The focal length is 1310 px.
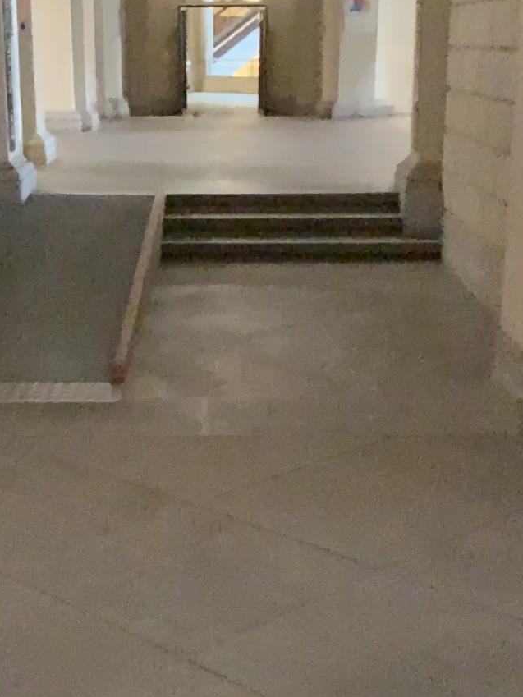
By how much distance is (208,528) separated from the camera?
4.22m

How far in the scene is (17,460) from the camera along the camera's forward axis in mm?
4782

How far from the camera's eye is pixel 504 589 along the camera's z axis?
3.79 m

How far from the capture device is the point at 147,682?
3.24 metres

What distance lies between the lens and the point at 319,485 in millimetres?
4589

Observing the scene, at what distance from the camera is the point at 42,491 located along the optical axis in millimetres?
4505

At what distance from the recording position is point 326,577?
3870 mm
